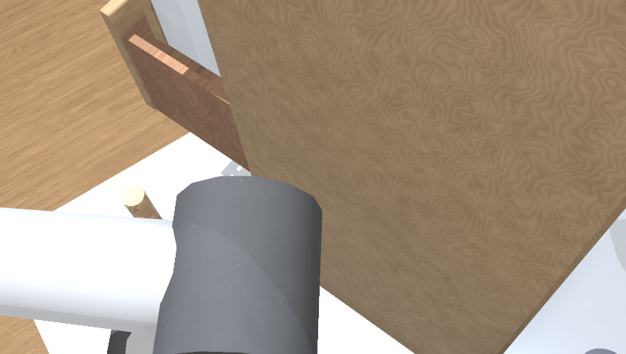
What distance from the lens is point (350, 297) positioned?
658 mm

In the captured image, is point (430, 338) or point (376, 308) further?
point (376, 308)

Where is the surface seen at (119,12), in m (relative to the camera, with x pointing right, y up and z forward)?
(-0.158, 0.135, 0.529)

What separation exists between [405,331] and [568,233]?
33.7 centimetres

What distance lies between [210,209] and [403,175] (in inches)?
4.42

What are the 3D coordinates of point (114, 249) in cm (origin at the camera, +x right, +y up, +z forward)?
(-10.8, -4.0, 35.4)

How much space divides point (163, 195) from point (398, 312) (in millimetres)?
328

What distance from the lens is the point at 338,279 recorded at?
635 mm

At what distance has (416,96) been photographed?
11.91 inches

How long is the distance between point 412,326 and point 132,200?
0.317 metres

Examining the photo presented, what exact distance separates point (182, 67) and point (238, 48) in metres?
0.151

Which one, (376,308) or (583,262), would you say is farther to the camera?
(583,262)

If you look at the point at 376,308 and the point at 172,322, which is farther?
the point at 376,308

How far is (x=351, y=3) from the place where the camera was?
0.281m

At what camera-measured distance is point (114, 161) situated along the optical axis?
5.737 ft

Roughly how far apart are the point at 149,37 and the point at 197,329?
33.0 cm

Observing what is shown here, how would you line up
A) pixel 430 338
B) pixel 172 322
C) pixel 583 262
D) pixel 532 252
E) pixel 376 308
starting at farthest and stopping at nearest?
pixel 583 262 > pixel 376 308 > pixel 430 338 > pixel 532 252 > pixel 172 322

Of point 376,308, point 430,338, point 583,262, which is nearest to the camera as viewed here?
point 430,338

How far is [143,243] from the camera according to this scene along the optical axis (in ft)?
1.156

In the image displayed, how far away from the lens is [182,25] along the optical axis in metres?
0.447

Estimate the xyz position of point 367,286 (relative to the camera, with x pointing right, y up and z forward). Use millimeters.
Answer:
(50, -100, 588)

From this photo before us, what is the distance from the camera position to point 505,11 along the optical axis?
0.744 ft

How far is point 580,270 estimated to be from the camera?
2.274ft
